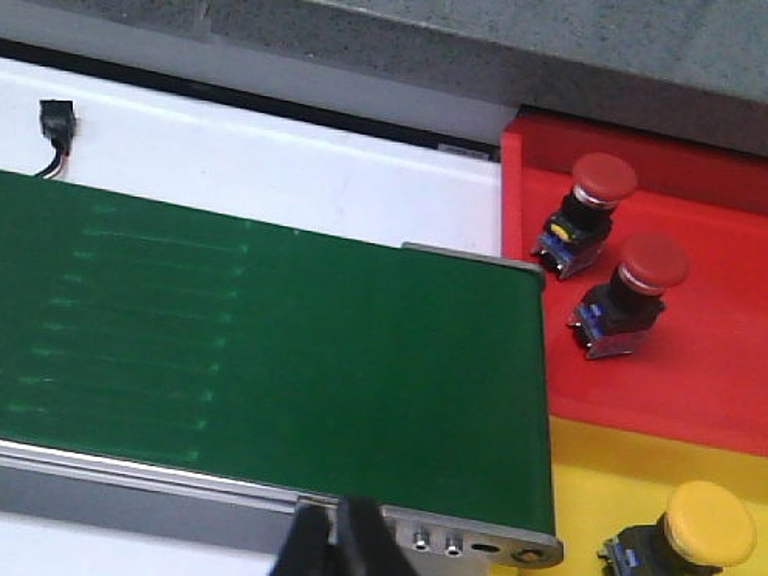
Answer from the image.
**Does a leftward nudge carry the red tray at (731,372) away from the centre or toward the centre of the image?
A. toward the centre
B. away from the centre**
A. toward the centre

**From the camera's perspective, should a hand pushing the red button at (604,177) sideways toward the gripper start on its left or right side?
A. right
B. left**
A. right

